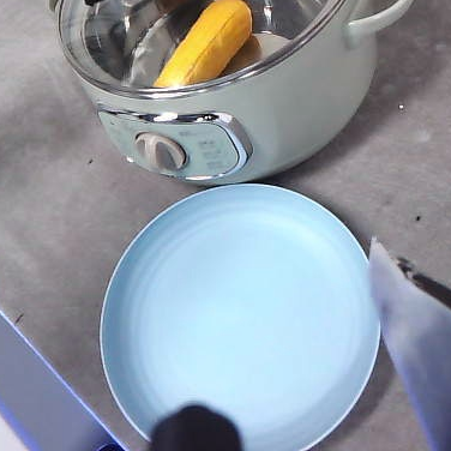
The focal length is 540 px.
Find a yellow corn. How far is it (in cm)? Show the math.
Location: (208, 41)
Edges: (187, 34), (226, 67)
Span in the image = √((226 − 187)² + (67 − 34)²) = 51 px
Real span ≈ 4.2 cm
Depth = focal length × real span ÷ span in the image = 540 × 4.2 ÷ 51 = 44.5 cm
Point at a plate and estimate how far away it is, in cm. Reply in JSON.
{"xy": [244, 308], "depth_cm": 39.5}
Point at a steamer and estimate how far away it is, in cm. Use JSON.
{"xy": [274, 127], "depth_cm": 38.3}
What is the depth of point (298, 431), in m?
0.337
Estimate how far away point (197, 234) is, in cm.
43.9
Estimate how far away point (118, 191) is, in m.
0.499
